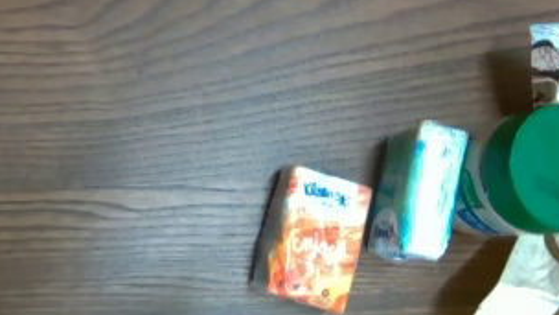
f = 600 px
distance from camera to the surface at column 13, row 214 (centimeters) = 32.2
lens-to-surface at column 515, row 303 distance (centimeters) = 35.8
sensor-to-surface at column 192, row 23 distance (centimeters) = 36.7
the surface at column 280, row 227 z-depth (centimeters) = 33.5
